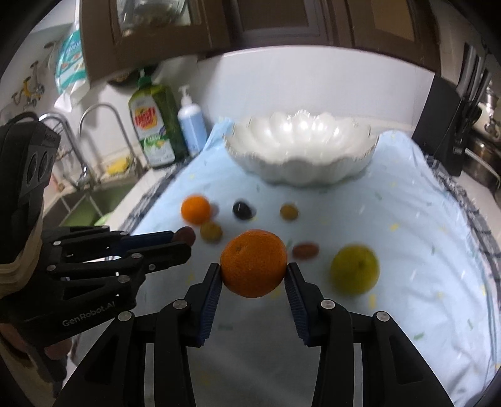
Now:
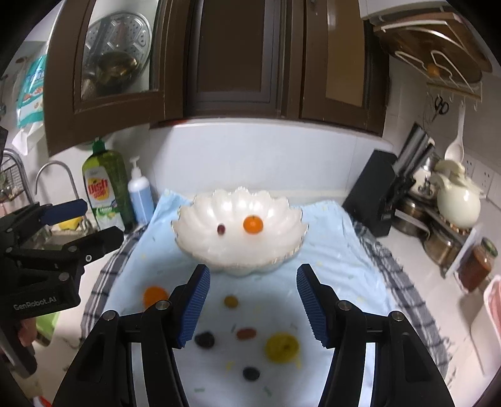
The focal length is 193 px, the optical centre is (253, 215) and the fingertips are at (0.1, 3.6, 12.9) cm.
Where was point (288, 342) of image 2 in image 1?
[363, 258]
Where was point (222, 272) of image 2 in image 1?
[280, 182]
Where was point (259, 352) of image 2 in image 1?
[323, 276]
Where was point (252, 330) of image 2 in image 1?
[314, 247]
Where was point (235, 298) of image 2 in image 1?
[295, 208]
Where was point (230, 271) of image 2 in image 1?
[290, 178]
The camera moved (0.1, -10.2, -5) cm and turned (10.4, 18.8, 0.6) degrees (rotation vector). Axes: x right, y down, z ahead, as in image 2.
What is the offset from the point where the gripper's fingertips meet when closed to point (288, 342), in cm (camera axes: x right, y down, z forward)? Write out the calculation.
Match in image 1: (363, 258)
Lens distortion: too large to triangulate
Depth by eye ≈ 20.7 cm
Right of the camera ≈ 4.6 cm
Down from the camera ≈ 16.5 cm
Offset = (right, down, depth) - fingertips = (4.6, 16.5, 20.7) - (0.1, 3.6, 12.9) = (4.5, 12.9, 7.8) cm
If I closed now, would that point be between the fingertips? no
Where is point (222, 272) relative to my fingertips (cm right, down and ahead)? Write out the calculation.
Match in image 1: (280, 182)
Lens distortion: small
Corrected for the turn = (280, 182) rotated by (-10.4, -18.8, -0.6) degrees = (216, 218)
Shift in y = 218 - 272 = -54 px
Pixels from centre = 218 - 215 = 3 px
Depth = (focal length * move down - pixels from centre * move ahead) / shift = (193 * (-10.2) - 3 * (-5)) / (-54) = (-1968.6 - (-15)) / (-54) = -1953.6 / (-54) = 36.2 cm
Right of the camera ≈ -6.1 cm
Down from the camera ≈ 11.1 cm
Offset = (right, down, depth) - fingertips = (-6.1, 11.1, 36.2) - (0.1, 3.6, 12.9) = (-6.2, 7.5, 23.3) cm
If I closed now, would that point be between the fingertips? no
